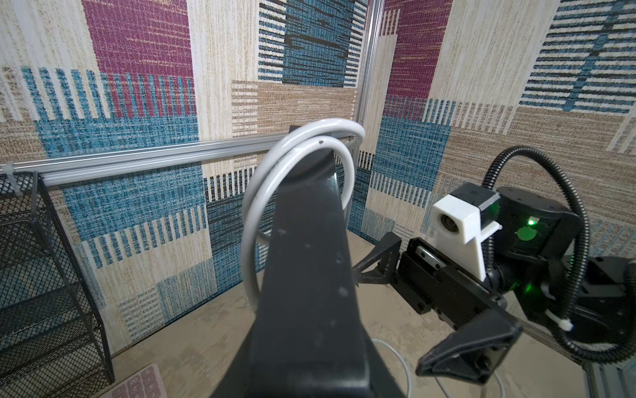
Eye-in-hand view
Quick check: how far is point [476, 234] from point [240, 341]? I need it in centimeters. 50.2 cm
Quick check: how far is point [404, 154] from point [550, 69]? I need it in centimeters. 35.2 cm
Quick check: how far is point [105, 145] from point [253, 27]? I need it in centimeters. 33.5 cm
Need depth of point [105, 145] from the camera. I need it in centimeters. 33.7 cm
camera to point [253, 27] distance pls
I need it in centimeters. 44.9 cm
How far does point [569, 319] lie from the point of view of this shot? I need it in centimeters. 18.3 cm
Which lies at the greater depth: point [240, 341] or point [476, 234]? point [240, 341]
